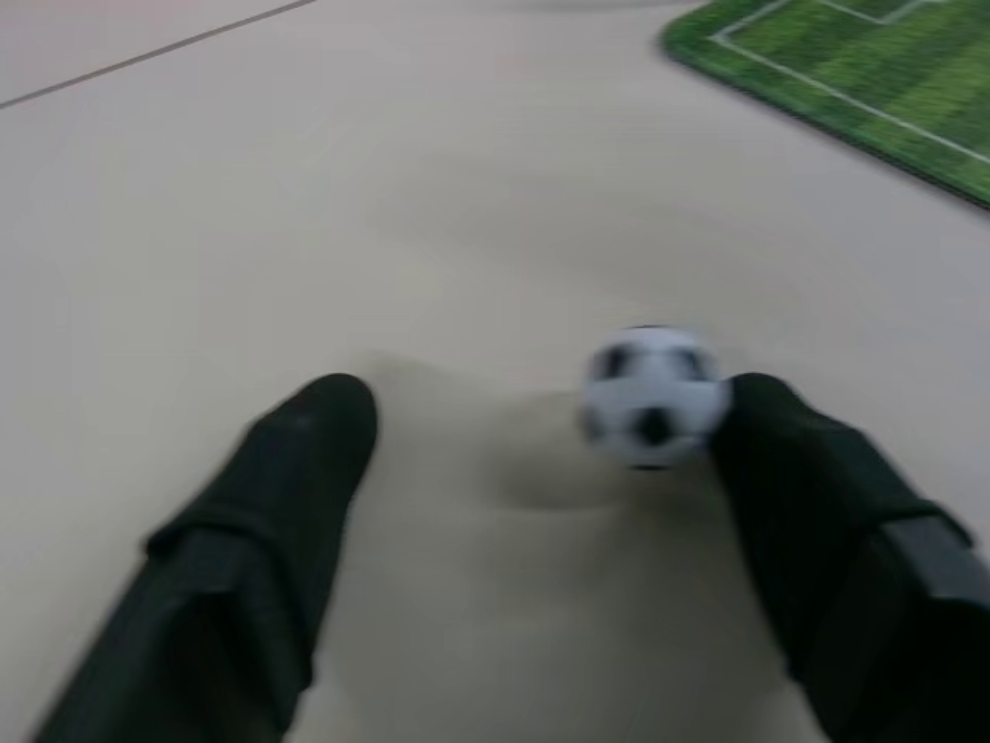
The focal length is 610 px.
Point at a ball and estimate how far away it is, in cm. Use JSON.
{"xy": [652, 397], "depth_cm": 8.9}
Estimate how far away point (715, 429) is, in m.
0.098
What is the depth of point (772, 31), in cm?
20.2
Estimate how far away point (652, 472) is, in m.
0.106
